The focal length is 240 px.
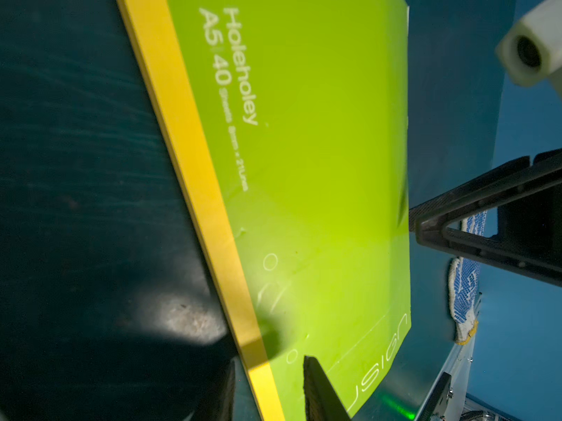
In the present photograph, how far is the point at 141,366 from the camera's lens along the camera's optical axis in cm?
7.1

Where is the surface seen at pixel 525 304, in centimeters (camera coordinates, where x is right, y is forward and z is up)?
(44.7, 44.2, -16.2)

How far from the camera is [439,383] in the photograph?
1.131 ft

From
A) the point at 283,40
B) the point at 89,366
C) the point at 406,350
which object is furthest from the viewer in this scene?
the point at 406,350

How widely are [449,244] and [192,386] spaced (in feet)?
0.50

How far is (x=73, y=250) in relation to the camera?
0.188 feet

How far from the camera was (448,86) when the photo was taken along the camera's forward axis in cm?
20.8

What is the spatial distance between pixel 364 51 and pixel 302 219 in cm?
8.0

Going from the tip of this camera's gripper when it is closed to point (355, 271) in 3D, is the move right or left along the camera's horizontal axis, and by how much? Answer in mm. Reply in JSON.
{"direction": "right", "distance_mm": 47}

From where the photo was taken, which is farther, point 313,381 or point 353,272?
point 353,272

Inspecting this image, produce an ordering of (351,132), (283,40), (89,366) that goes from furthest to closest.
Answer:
(351,132) → (283,40) → (89,366)

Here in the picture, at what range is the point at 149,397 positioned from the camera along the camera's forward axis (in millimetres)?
73

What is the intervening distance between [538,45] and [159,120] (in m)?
0.18

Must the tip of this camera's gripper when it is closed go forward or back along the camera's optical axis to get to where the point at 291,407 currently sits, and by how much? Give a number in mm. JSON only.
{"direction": "forward", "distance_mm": 23}

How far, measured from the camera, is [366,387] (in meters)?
0.17

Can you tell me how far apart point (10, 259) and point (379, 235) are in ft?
0.52

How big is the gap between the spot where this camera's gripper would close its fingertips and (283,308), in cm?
1.8

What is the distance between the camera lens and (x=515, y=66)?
0.14m

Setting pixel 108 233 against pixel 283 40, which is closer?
pixel 108 233

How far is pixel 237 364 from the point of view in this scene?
93mm

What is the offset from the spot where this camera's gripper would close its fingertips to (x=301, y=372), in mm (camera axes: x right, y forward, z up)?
(15, 24, -21)

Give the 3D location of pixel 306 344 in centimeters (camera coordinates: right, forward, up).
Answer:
(1.3, 11.5, -6.3)

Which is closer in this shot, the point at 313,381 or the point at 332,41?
the point at 313,381

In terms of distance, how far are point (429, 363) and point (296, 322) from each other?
0.968 feet

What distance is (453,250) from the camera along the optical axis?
142 mm

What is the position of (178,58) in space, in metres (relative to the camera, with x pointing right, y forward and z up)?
(-0.027, 0.064, 0.038)
